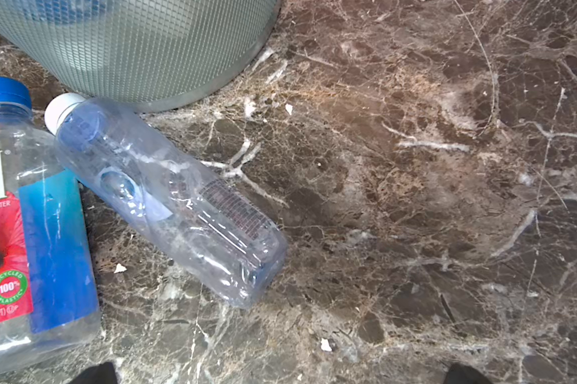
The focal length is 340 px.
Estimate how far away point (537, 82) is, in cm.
24.2
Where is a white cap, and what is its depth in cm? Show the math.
Position in the image: (62, 104)
Edge pixels: (46, 126), (74, 93)
Size in the image = √((74 − 46)² + (126 − 93)²) = 43 px
Real size ≈ 2.8 cm
Distance from the camera = focal length × real size / size in the image = 340 × 2.8 / 43 = 22.1 cm
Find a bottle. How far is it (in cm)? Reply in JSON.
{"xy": [19, 277], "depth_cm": 17.7}
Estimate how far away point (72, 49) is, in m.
0.191
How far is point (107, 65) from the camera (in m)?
0.204
